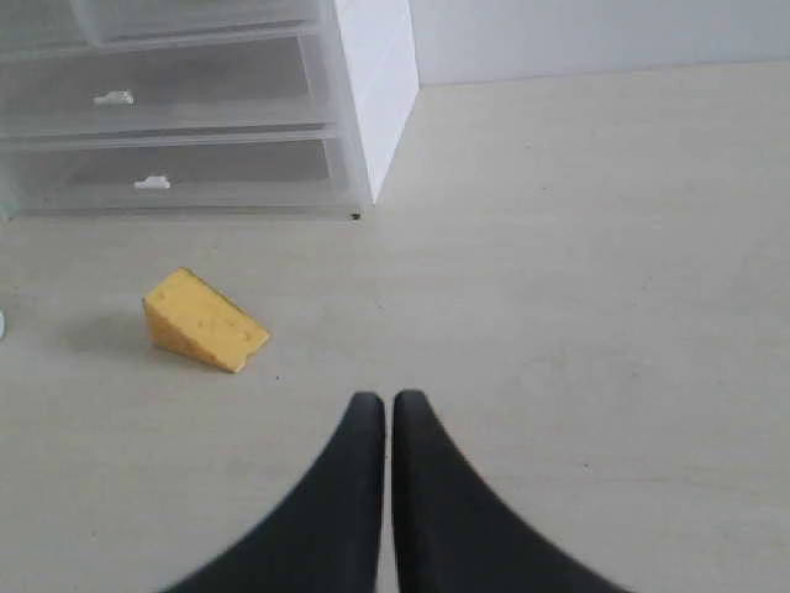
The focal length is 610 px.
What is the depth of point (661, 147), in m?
0.50
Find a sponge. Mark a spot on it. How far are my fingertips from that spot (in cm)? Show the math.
Where the fingertips would meet: pixel (389, 431), depth ≈ 12.0 cm
Sponge: pixel (204, 321), depth ≈ 36.3 cm
Forward = object depth - fingertip depth = 36.3 - 12.0 = 24.3 cm
Right of the fingertips ≈ -11.2 cm
Down from the fingertips ≈ -0.1 cm
Total distance = √(forward² + right² + down²) = √(24.3² + (-11.2)² + (-0.1)²) = 26.8 cm
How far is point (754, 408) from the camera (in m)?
0.29
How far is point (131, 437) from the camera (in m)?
0.34
